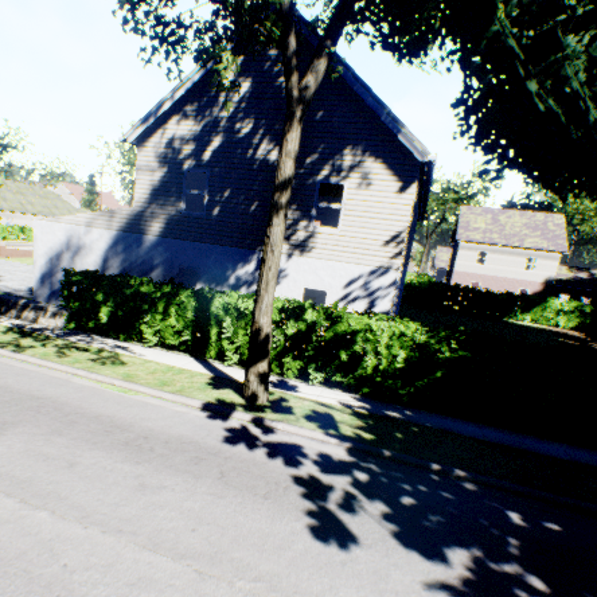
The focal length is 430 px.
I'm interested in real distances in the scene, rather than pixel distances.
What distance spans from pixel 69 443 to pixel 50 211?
237 ft

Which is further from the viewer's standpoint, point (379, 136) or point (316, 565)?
point (379, 136)

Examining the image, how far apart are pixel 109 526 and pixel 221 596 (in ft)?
5.91

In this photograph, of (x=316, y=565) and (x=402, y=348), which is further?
(x=402, y=348)

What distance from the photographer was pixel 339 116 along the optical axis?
14662 millimetres

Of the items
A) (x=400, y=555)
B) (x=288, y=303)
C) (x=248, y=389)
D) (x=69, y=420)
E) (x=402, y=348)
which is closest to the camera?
(x=400, y=555)

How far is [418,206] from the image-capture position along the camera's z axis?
80.5ft

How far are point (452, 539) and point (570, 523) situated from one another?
249cm

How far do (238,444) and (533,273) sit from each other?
168ft

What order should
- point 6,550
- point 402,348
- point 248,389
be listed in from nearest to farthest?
point 6,550
point 248,389
point 402,348

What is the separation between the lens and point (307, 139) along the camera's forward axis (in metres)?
15.0

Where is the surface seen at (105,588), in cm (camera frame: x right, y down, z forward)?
(-208, 312, 414)

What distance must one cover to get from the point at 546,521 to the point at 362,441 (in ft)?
10.8

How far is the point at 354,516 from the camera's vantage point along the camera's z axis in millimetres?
6274

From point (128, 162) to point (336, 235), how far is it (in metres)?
71.8

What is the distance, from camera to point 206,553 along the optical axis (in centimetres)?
494

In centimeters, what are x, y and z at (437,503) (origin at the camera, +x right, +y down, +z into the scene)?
(230, 345, 709)

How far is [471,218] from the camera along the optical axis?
55219 millimetres

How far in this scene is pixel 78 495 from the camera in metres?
5.58

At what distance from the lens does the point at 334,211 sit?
24912mm

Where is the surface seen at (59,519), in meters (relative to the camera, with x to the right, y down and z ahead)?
(-3.10, 2.87, 5.04)

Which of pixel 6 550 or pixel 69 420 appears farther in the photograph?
pixel 69 420

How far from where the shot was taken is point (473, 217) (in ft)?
182
